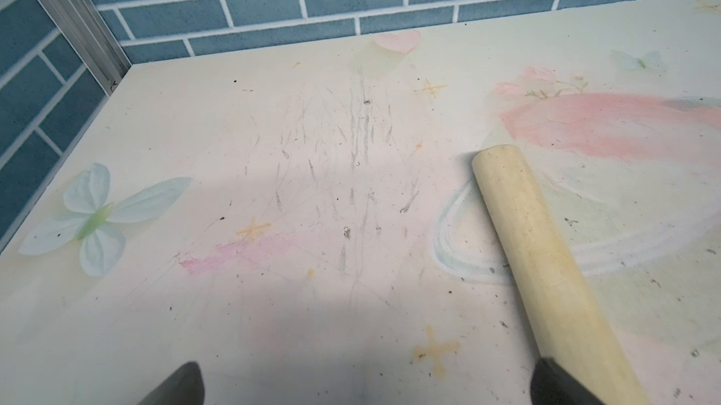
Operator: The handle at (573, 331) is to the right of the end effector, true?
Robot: Yes.
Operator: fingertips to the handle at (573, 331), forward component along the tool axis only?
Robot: Approximately 4.3 centimeters.
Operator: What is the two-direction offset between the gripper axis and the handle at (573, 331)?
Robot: Right by 9.4 centimeters / down by 3.9 centimeters.
